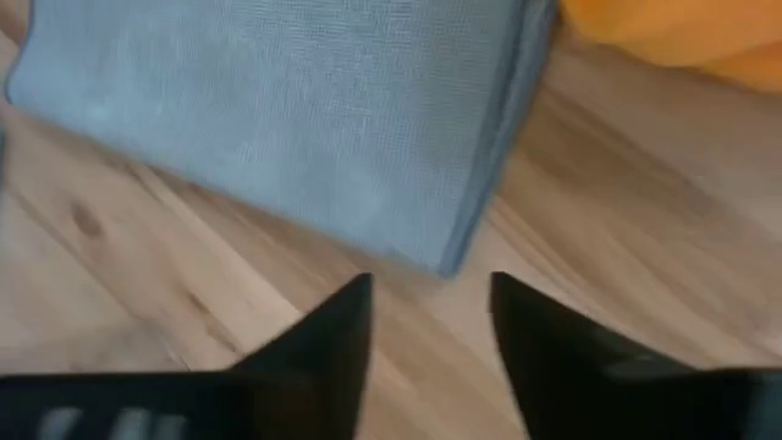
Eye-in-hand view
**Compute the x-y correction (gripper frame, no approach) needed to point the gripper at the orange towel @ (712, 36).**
7.7 cm to the right, then 6.6 cm up.

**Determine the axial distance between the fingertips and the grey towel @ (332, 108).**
11.2 cm.

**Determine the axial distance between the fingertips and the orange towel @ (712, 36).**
2.6 cm.

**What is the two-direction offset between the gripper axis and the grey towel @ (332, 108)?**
4.3 cm to the left, then 3.9 cm up.

